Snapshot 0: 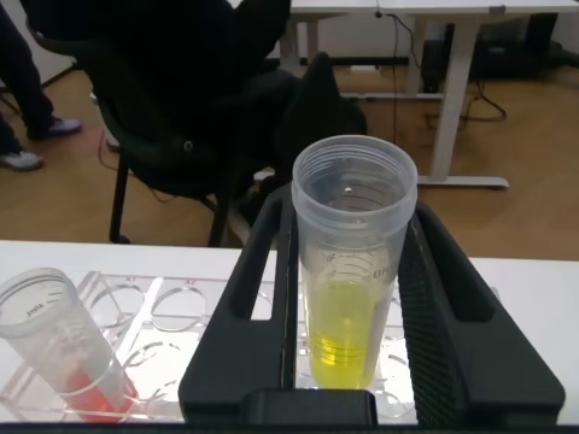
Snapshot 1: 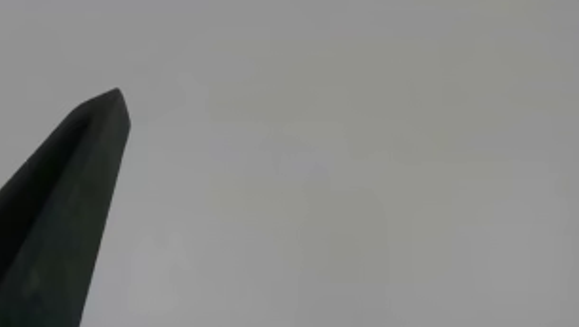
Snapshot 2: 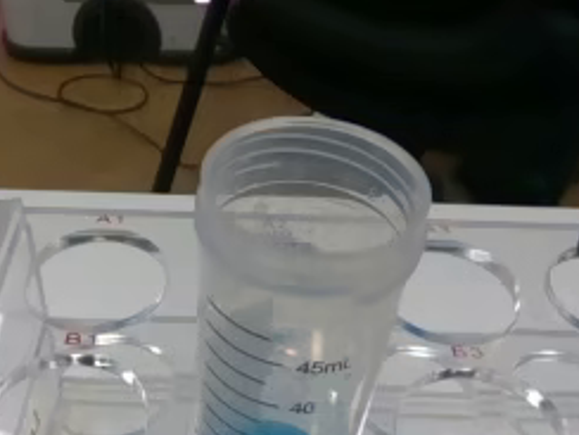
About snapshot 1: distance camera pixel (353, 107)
around 0.34 metres
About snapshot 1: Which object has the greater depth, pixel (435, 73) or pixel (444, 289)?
pixel (435, 73)
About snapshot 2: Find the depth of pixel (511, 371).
around 0.17 metres
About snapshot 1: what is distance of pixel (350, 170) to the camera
around 0.31 metres
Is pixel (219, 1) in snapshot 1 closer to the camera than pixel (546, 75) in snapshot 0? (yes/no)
yes
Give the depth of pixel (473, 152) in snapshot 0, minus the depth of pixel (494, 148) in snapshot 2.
0.90 metres
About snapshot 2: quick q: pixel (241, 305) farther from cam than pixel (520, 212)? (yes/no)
no
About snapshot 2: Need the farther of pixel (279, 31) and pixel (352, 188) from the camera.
pixel (279, 31)
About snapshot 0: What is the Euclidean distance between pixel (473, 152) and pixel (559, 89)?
around 1.05 metres
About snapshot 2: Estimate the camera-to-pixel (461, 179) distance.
around 1.15 metres
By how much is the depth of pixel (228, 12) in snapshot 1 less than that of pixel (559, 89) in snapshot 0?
1.89 metres
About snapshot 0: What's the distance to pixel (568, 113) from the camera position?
around 2.04 metres
